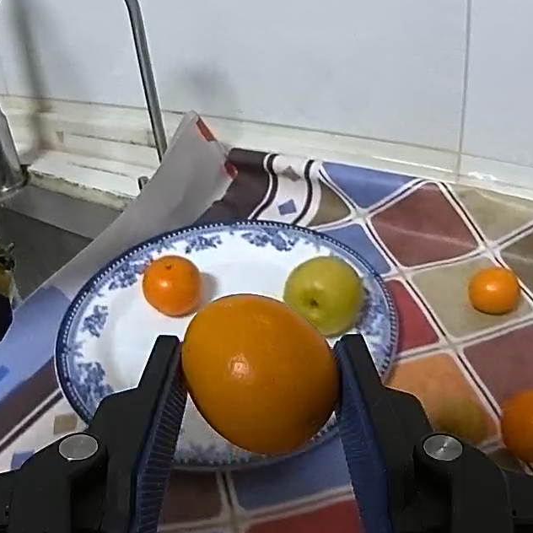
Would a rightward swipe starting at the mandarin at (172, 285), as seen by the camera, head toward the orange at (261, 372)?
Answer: yes
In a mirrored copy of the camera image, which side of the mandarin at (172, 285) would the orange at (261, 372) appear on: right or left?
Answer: left
